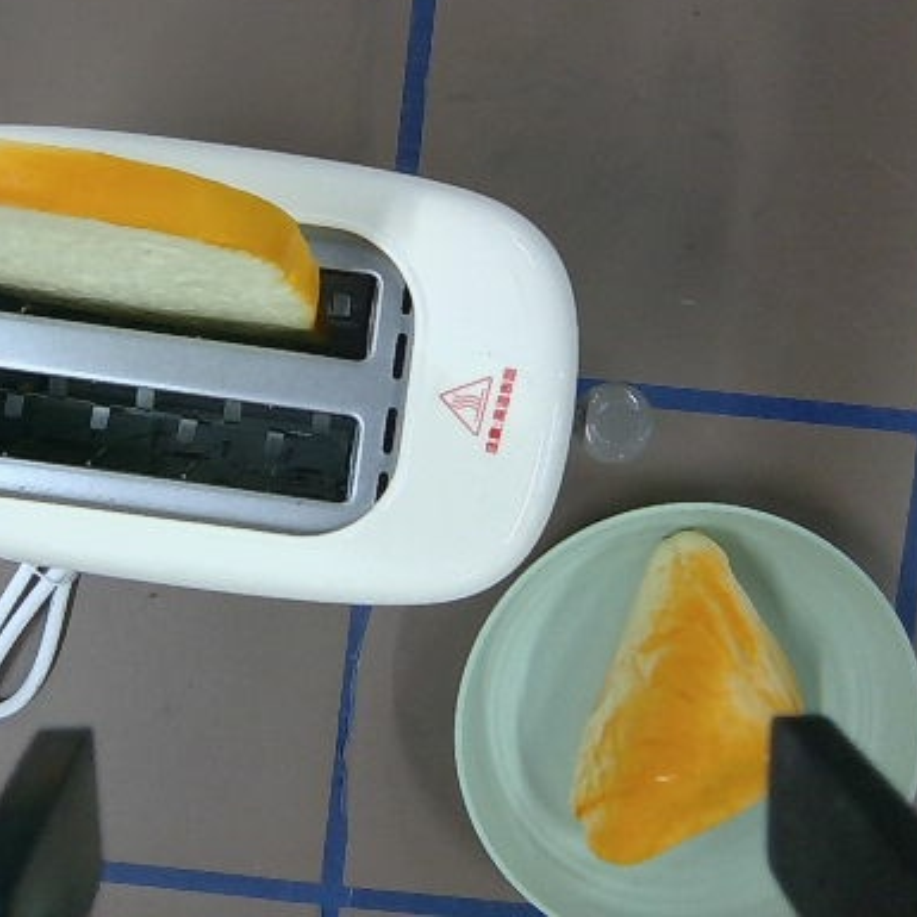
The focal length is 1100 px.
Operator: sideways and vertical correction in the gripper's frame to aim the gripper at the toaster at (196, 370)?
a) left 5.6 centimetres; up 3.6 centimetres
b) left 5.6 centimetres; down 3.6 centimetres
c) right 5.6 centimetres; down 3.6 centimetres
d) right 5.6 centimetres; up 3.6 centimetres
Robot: a
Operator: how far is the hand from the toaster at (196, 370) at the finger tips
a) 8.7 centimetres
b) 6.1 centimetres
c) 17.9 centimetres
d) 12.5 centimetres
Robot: c
